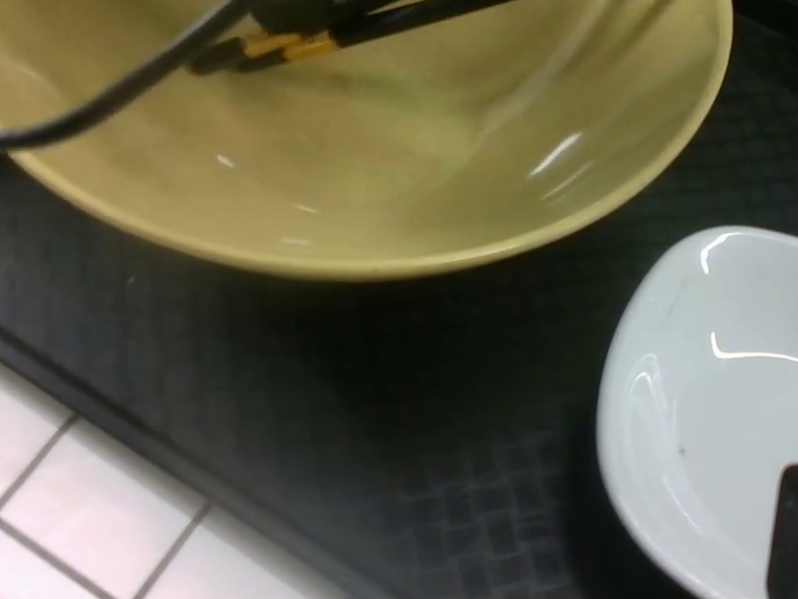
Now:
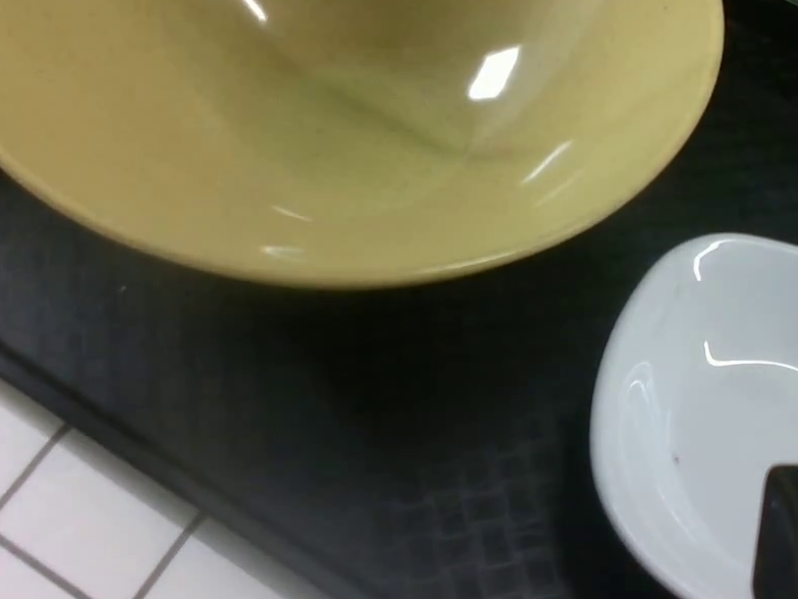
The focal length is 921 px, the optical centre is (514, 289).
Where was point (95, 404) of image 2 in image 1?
[103, 395]
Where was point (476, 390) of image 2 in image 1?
[483, 382]
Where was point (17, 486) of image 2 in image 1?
[26, 476]
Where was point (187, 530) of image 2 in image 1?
[195, 519]
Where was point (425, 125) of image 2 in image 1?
[432, 118]
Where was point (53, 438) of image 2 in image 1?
[61, 428]
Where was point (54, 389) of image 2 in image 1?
[62, 380]
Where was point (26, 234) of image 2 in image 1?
[35, 226]
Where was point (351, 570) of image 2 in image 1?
[359, 561]
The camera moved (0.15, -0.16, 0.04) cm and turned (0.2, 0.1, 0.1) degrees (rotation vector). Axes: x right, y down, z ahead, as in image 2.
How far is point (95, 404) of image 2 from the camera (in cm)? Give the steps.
Same point in image 1: (103, 395)
Lens distortion: small
Corrected for the turn = (103, 395) rotated by (-0.2, -0.1, -0.1) degrees = (101, 399)
Disparity in x = 101 − 95 = 6 px, too small to triangulate
Depth by eye ≈ 28.0 cm
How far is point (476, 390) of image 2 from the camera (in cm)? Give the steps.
Same point in image 1: (483, 382)
Lens distortion: small
Corrected for the turn = (483, 382) rotated by (-0.2, -0.1, -0.1) degrees = (482, 385)
Disparity in x = 482 − 476 = 6 px, too small to triangulate
Depth by eye ≈ 29.6 cm
